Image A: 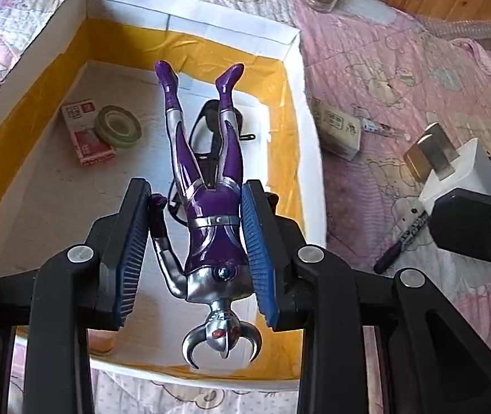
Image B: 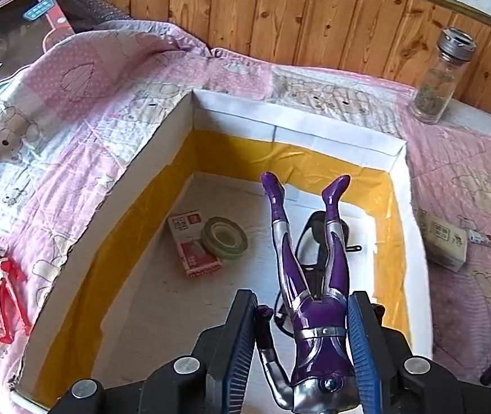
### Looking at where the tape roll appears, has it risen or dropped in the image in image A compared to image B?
risen

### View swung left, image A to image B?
yes

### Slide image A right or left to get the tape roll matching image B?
right

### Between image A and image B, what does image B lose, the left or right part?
right

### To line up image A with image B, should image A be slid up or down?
down

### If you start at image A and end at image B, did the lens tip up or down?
up

